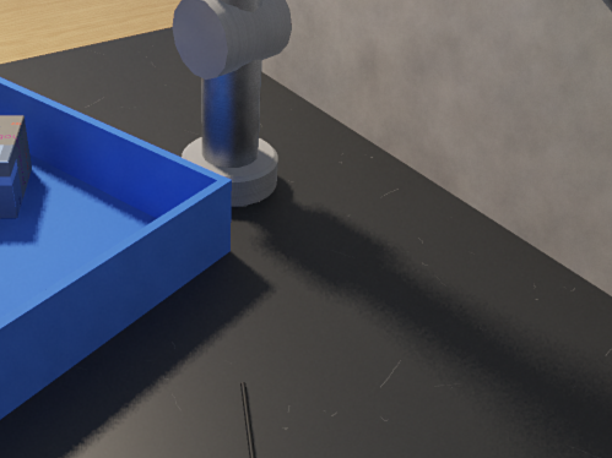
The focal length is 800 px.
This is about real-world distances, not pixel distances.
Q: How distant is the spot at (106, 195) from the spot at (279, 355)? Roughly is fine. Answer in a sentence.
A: The vector from the spot at (279, 355) to the spot at (106, 195) has a length of 27cm.
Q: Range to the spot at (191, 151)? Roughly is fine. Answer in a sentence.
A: The depth of the spot at (191, 151) is 79cm.
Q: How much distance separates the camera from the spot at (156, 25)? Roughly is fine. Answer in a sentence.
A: The range from the camera to the spot at (156, 25) is 277cm.
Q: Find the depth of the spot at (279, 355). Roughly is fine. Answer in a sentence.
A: The spot at (279, 355) appears at a camera distance of 61cm.
